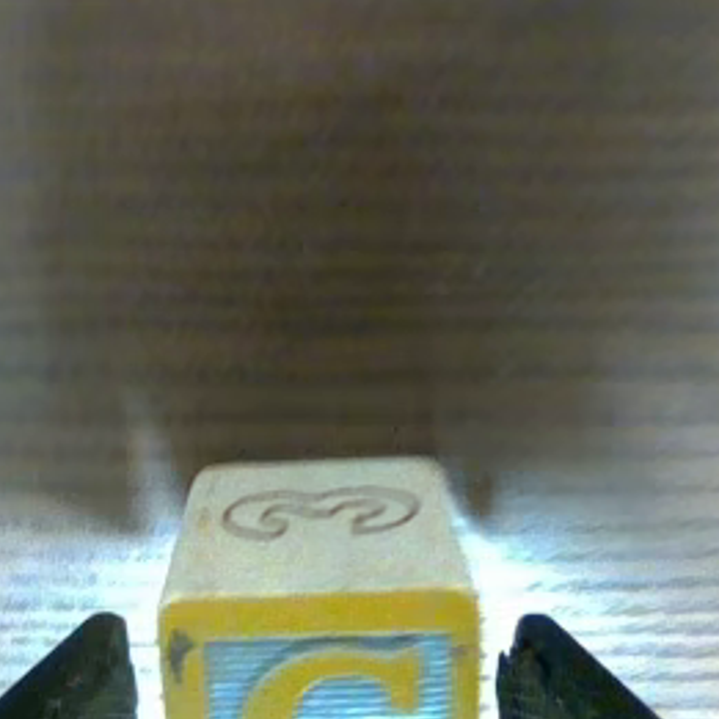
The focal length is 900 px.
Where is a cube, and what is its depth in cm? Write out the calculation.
Location: (318, 634)
Edge pixels: (164, 655), (477, 639)
Span in pixels = sqrt((477 - 164)^2 + (655 - 639)^2) = 313 px
Real span ≈ 2.8 cm
Distance = focal length * real span / span in pixels = 900 * 2.8 / 313 = 8.1 cm
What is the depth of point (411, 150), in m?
0.099
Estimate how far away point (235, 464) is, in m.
0.108
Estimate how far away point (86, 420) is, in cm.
10.7
